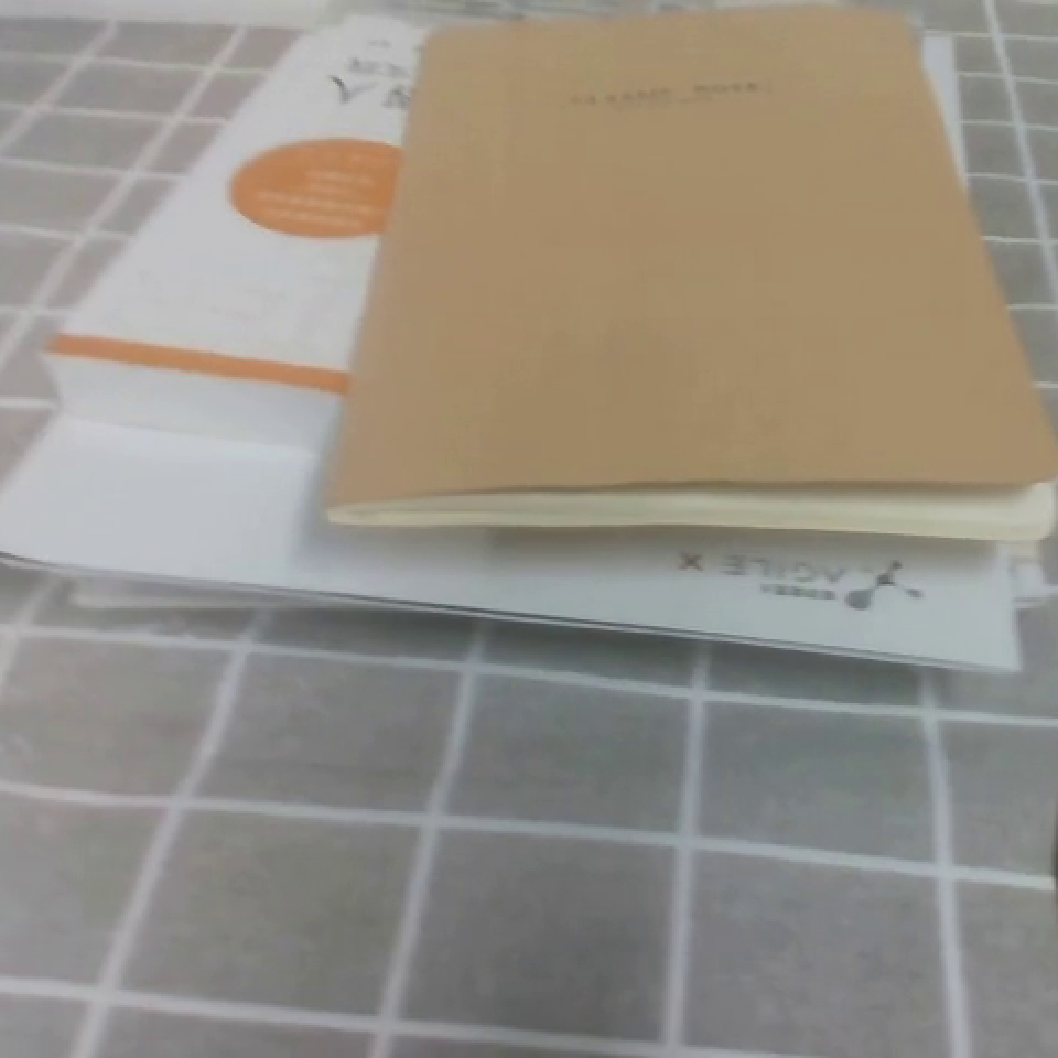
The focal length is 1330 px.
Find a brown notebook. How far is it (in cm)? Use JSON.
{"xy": [686, 258], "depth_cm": 30.1}
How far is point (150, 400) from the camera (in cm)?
28.9
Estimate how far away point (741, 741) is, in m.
0.264
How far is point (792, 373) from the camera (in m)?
0.271
